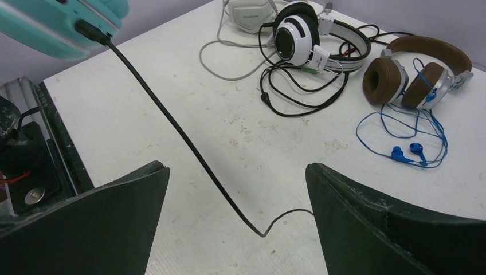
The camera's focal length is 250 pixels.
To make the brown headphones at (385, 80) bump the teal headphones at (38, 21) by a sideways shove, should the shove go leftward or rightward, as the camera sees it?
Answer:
leftward
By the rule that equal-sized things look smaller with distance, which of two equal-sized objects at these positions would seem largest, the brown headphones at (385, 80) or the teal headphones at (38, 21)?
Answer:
the teal headphones
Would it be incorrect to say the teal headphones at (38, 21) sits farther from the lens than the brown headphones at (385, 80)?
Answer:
yes
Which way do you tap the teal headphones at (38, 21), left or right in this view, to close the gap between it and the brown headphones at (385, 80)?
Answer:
right
